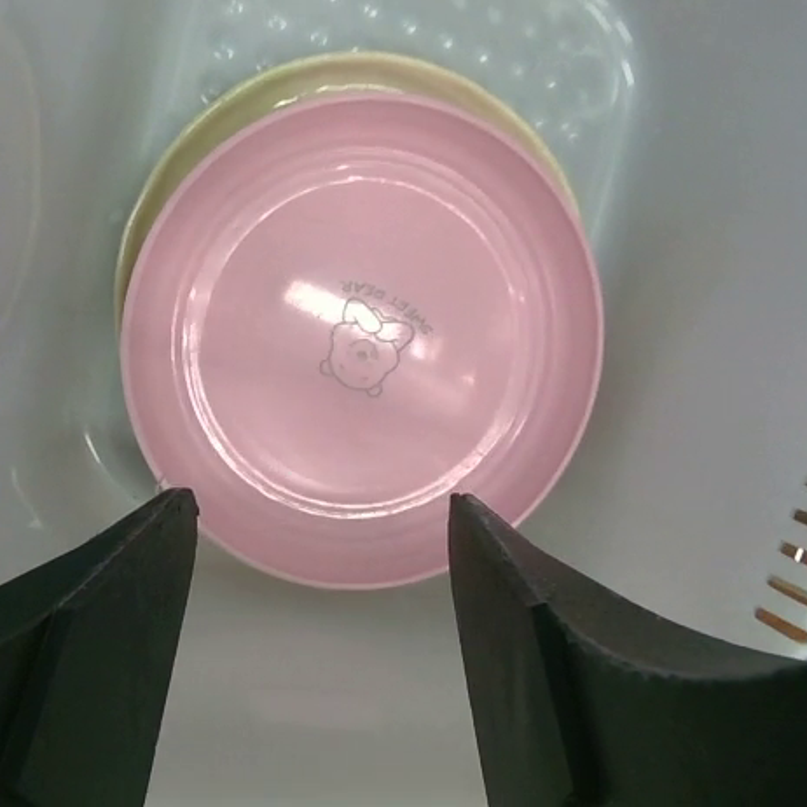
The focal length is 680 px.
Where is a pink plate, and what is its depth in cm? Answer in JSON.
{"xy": [365, 327], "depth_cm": 29.5}
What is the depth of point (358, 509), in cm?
30.7
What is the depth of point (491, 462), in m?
0.315
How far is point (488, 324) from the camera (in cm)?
30.8
